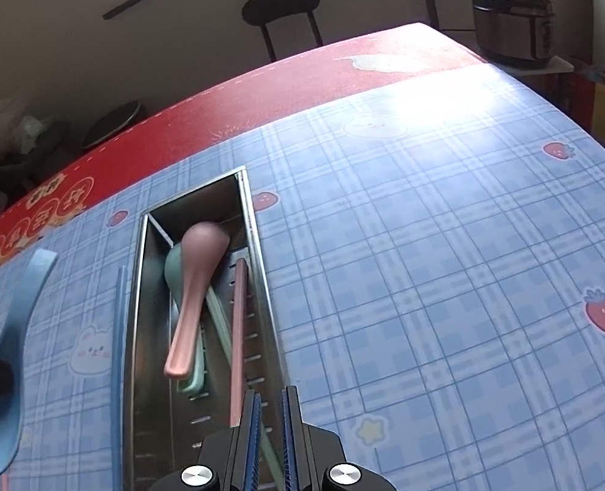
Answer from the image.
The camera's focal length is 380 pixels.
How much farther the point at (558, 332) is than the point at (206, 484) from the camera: 11.0 cm.
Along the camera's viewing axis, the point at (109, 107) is 114.0 cm out.
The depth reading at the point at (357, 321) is 21.9 cm.
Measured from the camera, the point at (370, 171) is 30.6 cm away.
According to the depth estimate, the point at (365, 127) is 35.2 cm from the camera.
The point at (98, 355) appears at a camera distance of 25.9 cm.
